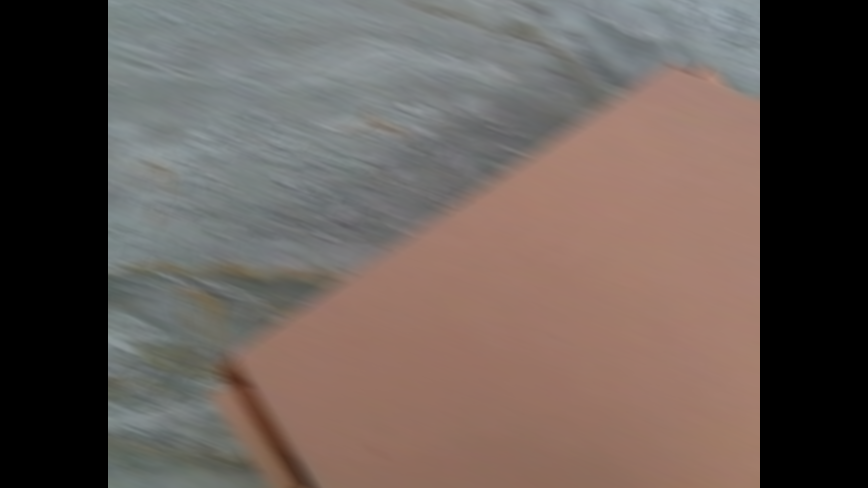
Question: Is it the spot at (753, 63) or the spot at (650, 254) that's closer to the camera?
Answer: The nearer one is the spot at (650, 254).

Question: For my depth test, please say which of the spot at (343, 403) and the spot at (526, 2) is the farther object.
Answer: That would be the spot at (526, 2).

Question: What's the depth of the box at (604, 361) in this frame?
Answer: Approximately 12.6 centimeters.

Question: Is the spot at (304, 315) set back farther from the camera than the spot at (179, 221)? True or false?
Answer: False

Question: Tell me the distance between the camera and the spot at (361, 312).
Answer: That's 14.3 centimeters.

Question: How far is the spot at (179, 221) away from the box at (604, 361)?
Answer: Best guess: 12.7 centimeters.

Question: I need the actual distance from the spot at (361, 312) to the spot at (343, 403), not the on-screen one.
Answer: Roughly 2.3 centimeters in a straight line.

